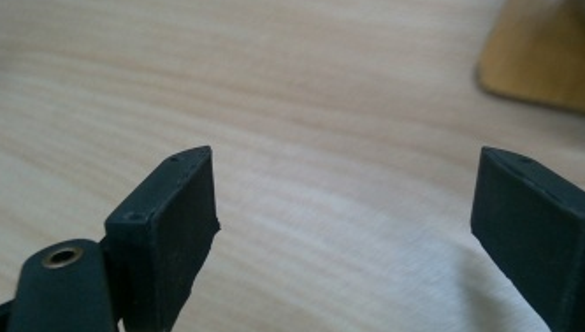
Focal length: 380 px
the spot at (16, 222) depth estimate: 19 centimeters
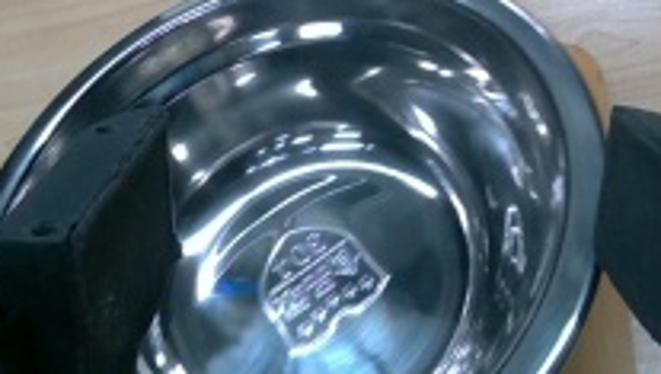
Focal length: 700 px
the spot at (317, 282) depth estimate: 17 centimeters
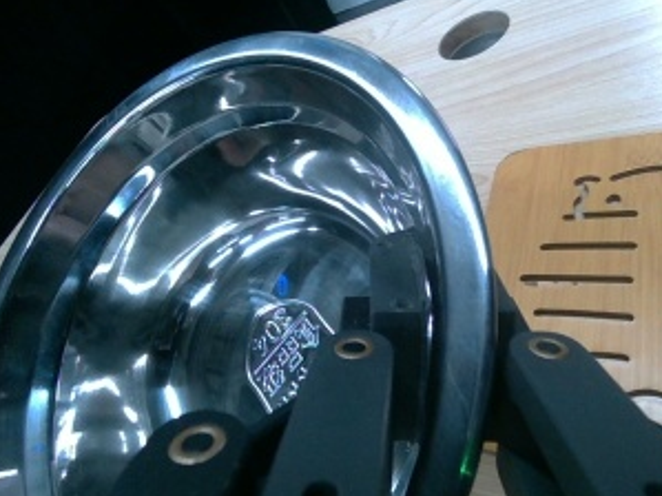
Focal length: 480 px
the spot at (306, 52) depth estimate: 10 centimeters
